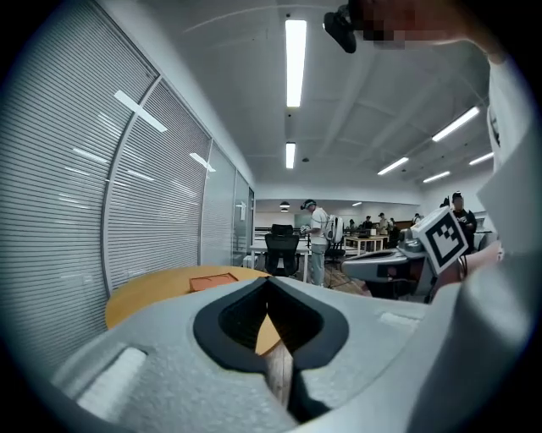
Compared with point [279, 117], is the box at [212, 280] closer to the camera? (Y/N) Y
